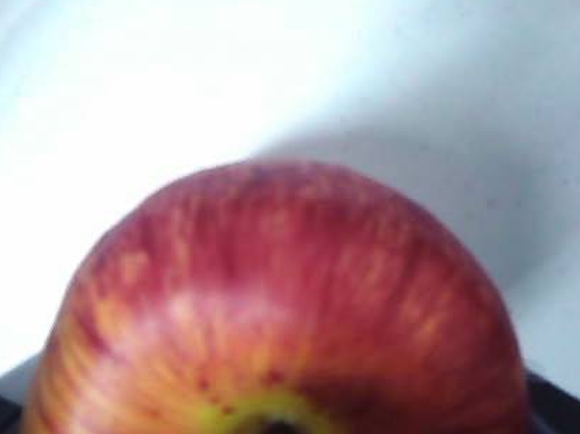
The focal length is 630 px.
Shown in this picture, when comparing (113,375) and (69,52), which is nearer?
(113,375)

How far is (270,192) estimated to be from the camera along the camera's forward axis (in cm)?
7.9

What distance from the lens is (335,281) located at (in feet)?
0.244

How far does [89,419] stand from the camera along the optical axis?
0.076 meters

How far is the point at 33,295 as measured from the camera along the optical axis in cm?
13.3

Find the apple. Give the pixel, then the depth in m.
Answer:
(281, 367), 0.074 m

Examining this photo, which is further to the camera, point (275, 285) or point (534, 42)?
point (534, 42)

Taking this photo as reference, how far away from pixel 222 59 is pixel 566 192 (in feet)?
0.251

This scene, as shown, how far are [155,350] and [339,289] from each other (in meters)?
0.022

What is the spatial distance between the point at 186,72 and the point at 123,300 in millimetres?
73

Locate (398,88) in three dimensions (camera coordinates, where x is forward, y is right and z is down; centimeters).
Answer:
(13.2, 2.2, -2.7)

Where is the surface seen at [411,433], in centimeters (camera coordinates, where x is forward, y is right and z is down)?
(7.6, 1.4, 2.6)

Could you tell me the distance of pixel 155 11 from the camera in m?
0.135

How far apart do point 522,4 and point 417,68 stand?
0.080 ft

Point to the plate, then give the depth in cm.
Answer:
(234, 27), 13.4 cm

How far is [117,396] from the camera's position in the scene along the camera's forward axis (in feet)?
0.245

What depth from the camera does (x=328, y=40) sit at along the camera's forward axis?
133mm

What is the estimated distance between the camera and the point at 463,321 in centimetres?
7.8
